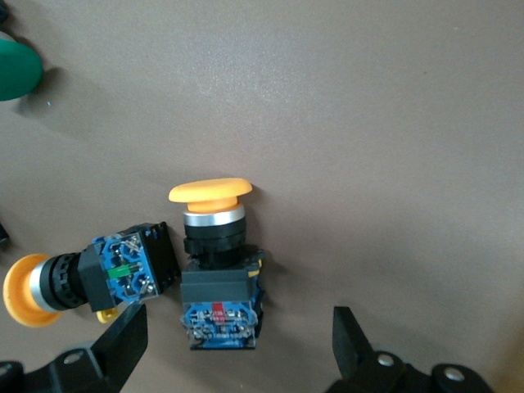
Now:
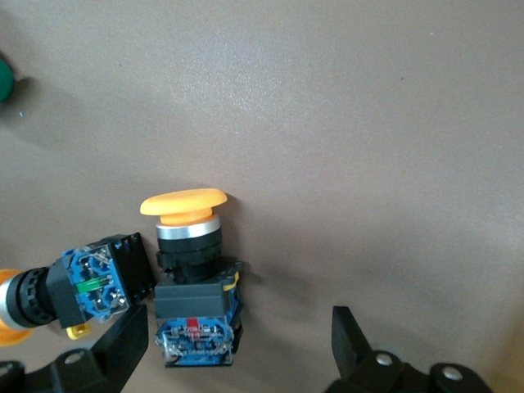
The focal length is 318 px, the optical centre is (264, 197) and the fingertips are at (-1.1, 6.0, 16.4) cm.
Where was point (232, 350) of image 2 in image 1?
[255, 335]
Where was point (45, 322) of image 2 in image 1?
[76, 306]
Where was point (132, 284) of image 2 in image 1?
[160, 271]
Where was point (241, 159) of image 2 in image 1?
[265, 150]
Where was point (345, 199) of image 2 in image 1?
[366, 190]
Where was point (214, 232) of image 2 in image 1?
[239, 220]
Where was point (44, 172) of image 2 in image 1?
[71, 160]
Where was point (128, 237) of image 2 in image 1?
[156, 226]
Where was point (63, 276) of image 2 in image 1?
[94, 262]
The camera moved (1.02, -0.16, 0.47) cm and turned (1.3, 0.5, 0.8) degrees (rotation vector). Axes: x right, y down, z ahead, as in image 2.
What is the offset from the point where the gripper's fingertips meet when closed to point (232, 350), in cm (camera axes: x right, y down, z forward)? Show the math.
Match in image 1: (255, 335)
Lens distortion: small
With the camera's turn undone = (255, 335) rotated by (-1.3, -0.5, -0.8) degrees = (254, 344)
Shift in x = 254 - 232 = 22 px
Pixels from centre = 254 - 264 = -10 px
Depth = (focal length · move right - pixels from centre · move ahead) / shift = (318 · 1.02 - (-10) · 0.47) / 22 = (324.36 - (-4.7)) / 22 = 329.06 / 22 = 15.0 cm
Right of the camera = (x - centre x) · depth / focal length = (232 - 264) · 15.0 / 318 = -1.5 cm
Down from the camera = (y - centre y) · depth / focal length = (350 - 197) · 15.0 / 318 = 7.2 cm
Offset = (right, down, depth) - fingertips = (-1.5, 7.2, 15.0) - (-1.1, 6.0, 16.4) = (-0.4, 1.2, -1.4) cm
Between the fingers? maybe
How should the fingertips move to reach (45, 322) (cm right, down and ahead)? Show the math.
Match in image 1: (76, 306)
Lens distortion: small
With the camera's turn undone = (76, 306) rotated by (-1.3, -0.5, -0.8) degrees = (72, 317)
Shift in x = 72 - 45 = 27 px
Pixels from centre = 72 - 264 = -192 px
Depth = (focal length · move right - pixels from centre · move ahead) / shift = (318 · 1.02 - (-192) · 0.47) / 27 = (324.36 - (-90.24)) / 27 = 414.6 / 27 = 15.4 cm
Right of the camera ≈ -10.8 cm
Down from the camera ≈ 6.1 cm
Offset = (right, down, depth) - fingertips = (-10.8, 6.1, 15.4) - (-1.1, 6.0, 16.4) = (-9.7, 0.1, -1.0) cm
Between the fingers? no
